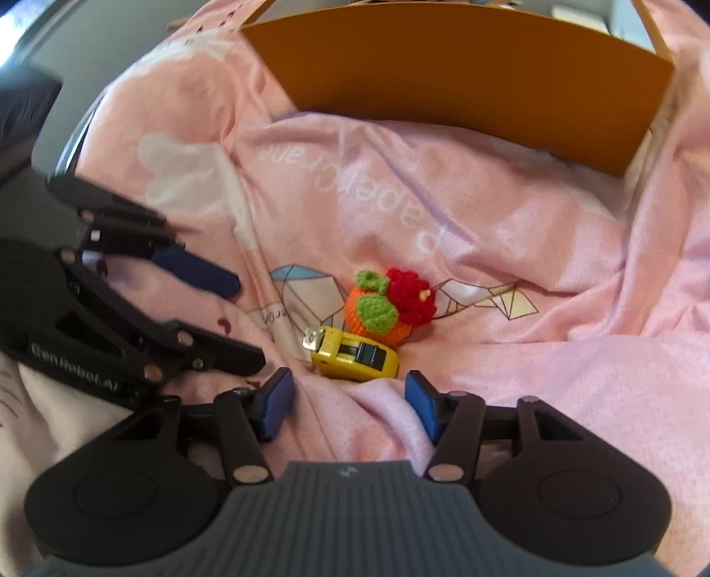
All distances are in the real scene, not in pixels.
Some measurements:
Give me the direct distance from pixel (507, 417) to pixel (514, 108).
19.9 centimetres.
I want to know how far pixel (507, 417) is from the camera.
8.2 centimetres.
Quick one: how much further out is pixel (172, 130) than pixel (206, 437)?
16.2 centimetres.
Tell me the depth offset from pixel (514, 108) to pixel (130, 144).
3.5 centimetres.
